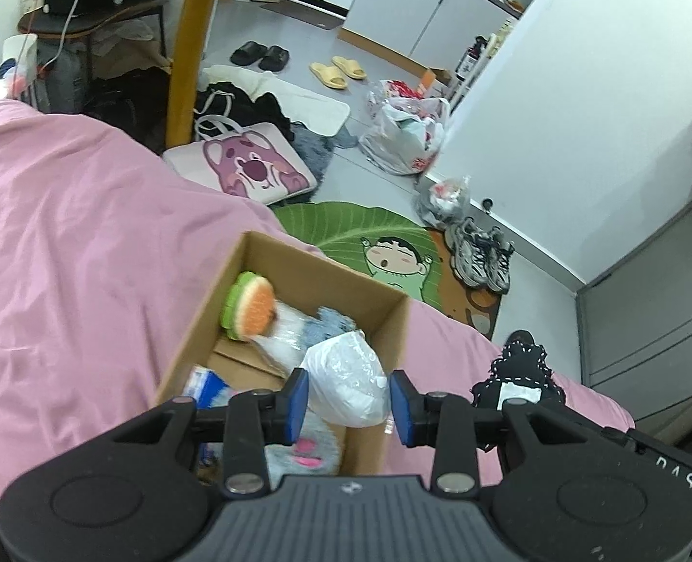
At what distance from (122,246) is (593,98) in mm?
1334

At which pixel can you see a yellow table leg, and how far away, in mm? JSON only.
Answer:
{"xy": [185, 56], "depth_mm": 693}

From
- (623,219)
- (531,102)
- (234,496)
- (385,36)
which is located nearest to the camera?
(234,496)

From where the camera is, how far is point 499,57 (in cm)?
97.4

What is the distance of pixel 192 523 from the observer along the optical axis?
0.046 meters

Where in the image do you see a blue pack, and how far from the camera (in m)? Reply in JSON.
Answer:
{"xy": [208, 385], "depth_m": 0.249}

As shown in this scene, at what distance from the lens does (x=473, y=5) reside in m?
1.600

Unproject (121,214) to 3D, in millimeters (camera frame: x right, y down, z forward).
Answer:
(-254, -77, 346)

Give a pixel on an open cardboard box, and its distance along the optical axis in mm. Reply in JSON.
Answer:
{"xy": [305, 264], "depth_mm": 308}

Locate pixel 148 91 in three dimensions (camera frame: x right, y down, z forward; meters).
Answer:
(-0.629, -0.609, 0.906)

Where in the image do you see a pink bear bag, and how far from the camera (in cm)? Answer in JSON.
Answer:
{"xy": [248, 168], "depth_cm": 95.5}

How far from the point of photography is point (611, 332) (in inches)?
45.89

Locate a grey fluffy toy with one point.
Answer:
[305,445]

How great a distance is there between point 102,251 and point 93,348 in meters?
0.110

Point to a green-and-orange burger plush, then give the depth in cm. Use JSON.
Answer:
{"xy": [250, 308], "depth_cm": 30.3}

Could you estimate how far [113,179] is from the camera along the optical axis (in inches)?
14.14

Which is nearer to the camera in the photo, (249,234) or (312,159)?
(249,234)

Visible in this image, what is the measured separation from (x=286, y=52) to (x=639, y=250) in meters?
1.894

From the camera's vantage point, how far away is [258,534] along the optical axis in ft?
0.150

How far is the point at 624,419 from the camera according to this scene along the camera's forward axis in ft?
1.507

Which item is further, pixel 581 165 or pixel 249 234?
pixel 581 165

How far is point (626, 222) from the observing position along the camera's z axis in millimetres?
1126

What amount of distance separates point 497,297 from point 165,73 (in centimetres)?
138.1
